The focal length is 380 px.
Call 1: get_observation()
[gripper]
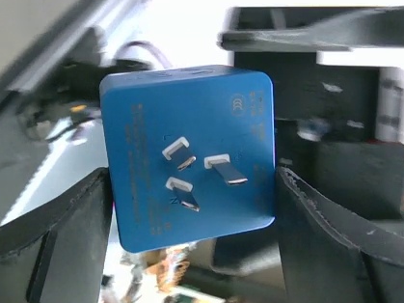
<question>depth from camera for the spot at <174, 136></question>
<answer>About 127 mm from the camera.</answer>
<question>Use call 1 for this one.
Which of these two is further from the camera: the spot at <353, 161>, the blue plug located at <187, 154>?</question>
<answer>My answer is the spot at <353, 161>.</answer>
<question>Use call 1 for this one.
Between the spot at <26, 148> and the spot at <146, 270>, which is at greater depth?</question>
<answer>The spot at <146, 270>, I'd say.</answer>
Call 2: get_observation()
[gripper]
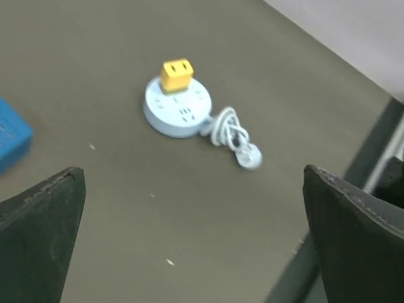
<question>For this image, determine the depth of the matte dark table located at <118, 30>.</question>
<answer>639 mm.</answer>
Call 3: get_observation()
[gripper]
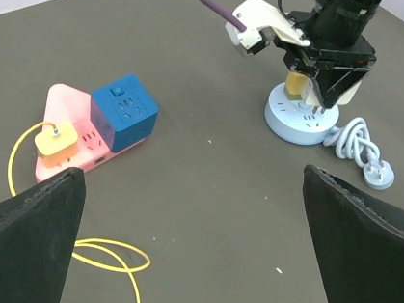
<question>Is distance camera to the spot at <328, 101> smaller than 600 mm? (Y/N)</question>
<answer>Y</answer>
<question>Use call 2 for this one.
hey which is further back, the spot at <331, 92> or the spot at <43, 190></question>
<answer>My answer is the spot at <331, 92>.</answer>
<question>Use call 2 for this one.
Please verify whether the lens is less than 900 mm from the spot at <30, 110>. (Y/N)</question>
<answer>Y</answer>
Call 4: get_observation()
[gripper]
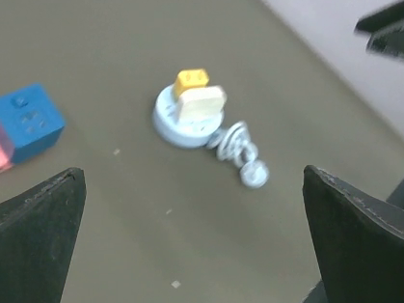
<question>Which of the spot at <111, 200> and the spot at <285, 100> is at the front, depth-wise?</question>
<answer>The spot at <111, 200> is nearer the lens.</answer>
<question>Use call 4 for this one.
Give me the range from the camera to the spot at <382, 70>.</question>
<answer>Roughly 792 mm from the viewpoint.</answer>
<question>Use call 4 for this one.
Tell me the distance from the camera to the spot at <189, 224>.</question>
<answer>Close to 496 mm.</answer>
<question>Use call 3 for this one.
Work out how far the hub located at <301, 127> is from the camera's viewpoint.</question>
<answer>Close to 513 mm.</answer>
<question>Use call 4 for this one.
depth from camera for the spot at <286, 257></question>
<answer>524 mm, roughly.</answer>
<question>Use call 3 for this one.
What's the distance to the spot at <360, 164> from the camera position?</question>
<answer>Roughly 514 mm.</answer>
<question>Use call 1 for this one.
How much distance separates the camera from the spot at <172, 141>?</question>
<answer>127 mm from the camera.</answer>
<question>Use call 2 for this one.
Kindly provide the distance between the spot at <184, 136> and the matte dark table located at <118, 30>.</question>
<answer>It comes to 234 mm.</answer>
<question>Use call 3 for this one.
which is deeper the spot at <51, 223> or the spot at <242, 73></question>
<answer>I'd go with the spot at <242, 73>.</answer>
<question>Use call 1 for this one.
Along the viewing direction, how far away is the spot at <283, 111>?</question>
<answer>212 mm from the camera.</answer>
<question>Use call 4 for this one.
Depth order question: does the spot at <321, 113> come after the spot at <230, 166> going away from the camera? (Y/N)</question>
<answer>Y</answer>
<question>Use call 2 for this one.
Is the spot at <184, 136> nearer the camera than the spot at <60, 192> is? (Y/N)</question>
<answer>N</answer>
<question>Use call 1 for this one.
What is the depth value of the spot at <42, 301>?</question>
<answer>I'd estimate 80 mm.</answer>
